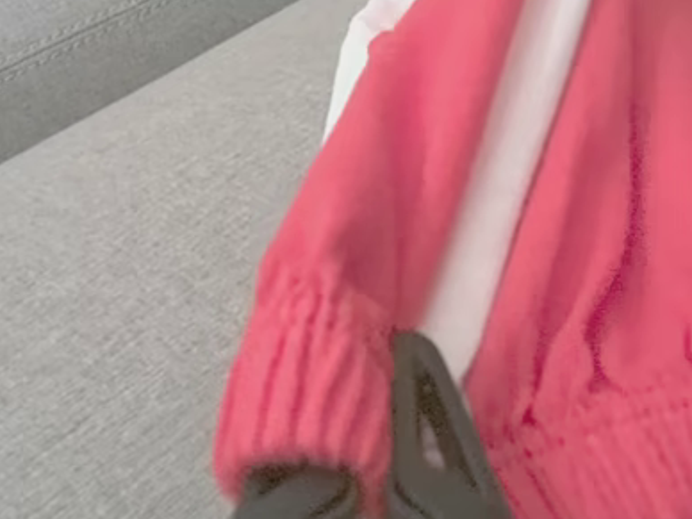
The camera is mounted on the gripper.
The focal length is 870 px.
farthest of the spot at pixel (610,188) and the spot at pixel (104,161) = spot at pixel (104,161)
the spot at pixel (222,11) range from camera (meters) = 0.473
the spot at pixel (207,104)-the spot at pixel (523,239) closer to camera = spot at pixel (523,239)
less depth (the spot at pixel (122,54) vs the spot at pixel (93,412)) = spot at pixel (93,412)
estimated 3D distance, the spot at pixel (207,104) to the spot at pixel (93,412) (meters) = 0.138
